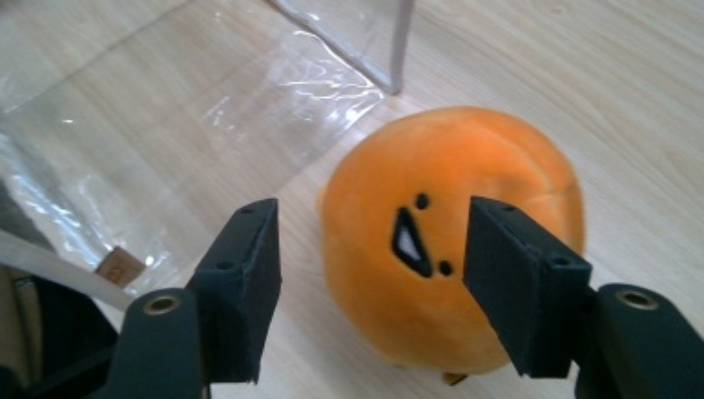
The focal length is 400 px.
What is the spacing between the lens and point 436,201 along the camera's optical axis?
15.3 centimetres

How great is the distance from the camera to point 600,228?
0.895ft

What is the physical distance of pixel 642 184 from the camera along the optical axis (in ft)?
0.94

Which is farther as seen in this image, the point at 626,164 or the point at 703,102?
the point at 703,102

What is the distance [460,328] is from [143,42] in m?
0.33

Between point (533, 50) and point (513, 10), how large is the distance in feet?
0.15

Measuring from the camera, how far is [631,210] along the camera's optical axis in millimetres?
278

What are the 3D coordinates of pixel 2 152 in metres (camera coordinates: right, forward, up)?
(-0.261, 0.285, 0.035)

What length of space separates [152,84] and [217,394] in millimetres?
236

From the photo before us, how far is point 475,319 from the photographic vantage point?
0.15 m

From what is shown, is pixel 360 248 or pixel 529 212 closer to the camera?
pixel 529 212

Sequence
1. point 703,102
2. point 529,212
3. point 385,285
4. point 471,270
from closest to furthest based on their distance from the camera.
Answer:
point 471,270 < point 529,212 < point 385,285 < point 703,102

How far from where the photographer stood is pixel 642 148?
0.30 m

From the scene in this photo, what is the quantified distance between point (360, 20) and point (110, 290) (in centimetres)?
27.6

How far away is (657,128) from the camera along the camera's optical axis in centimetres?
30.3

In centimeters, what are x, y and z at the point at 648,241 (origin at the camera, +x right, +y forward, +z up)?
(19.9, 27.1, -2.8)

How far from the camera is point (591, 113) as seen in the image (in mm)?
307
